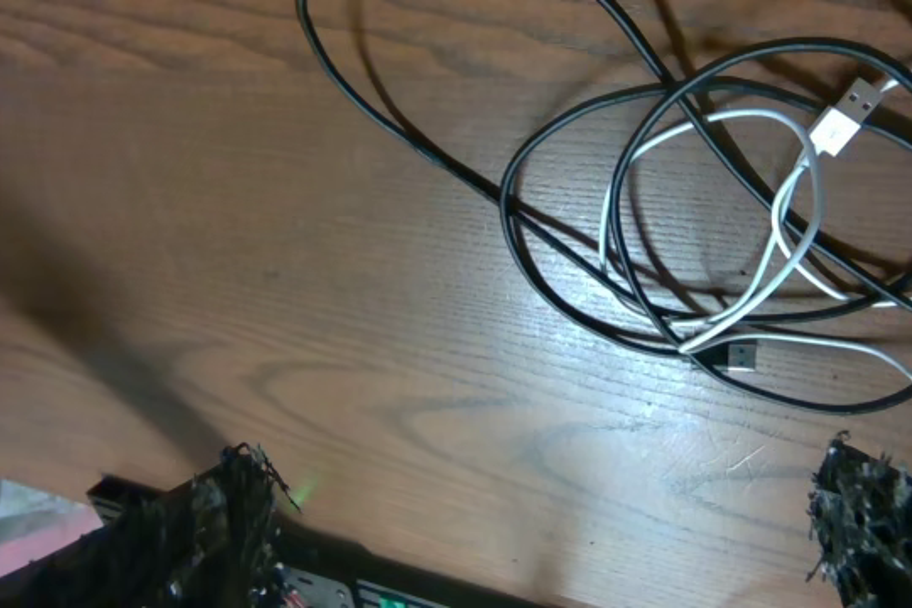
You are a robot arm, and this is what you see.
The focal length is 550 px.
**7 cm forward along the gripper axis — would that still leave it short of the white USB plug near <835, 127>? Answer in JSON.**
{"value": true}

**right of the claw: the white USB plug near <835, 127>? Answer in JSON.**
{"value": true}

